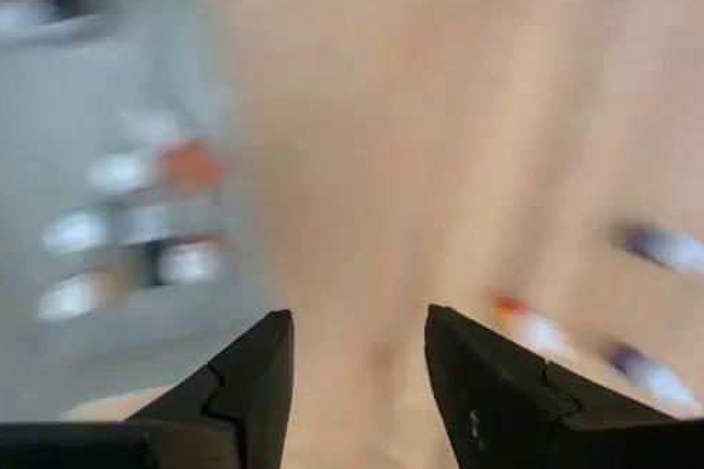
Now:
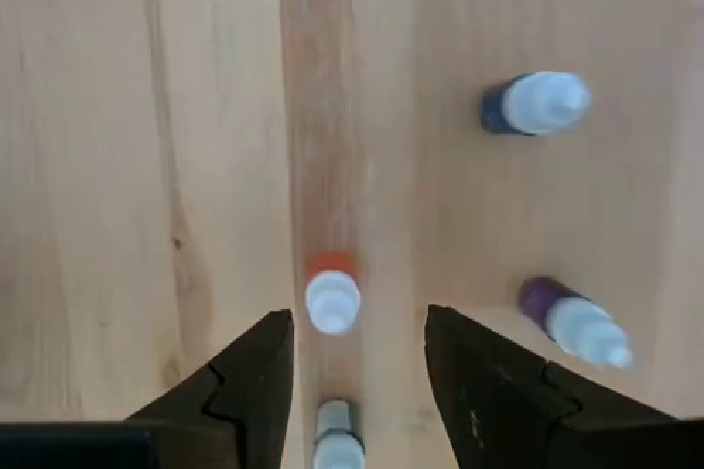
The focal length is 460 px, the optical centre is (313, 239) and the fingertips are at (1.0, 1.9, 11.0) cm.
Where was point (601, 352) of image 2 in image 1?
[662, 390]
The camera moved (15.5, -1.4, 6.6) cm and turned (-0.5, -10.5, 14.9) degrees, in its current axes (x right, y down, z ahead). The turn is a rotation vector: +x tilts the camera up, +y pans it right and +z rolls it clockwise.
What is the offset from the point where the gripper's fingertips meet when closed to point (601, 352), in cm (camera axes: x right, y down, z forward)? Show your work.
Same point in image 1: (662, 390)
Lens distortion: small
Corrected for the turn = (662, 390) rotated by (0.5, 10.5, -14.9) degrees = (851, 289)
Parallax in x = 851 − 601 = 250 px
Pixels from centre = 851 − 313 = 538 px
Depth = (focal length × move right − pixels from centre × move ahead) / parallax = (460 × 15.5 − 538 × 6.6) / 250 = (7130 − 3550.8) / 250 = 3579.2 / 250 = 14.3 cm
Right of the camera ≈ 9.1 cm
Down from the camera ≈ 3.6 cm
Offset = (right, down, depth) − fingertips = (9.1, 3.6, 14.3) − (1.0, 1.9, 11.0) = (8.1, 1.7, 3.3) cm
Would closing now pinch that exact spot? no
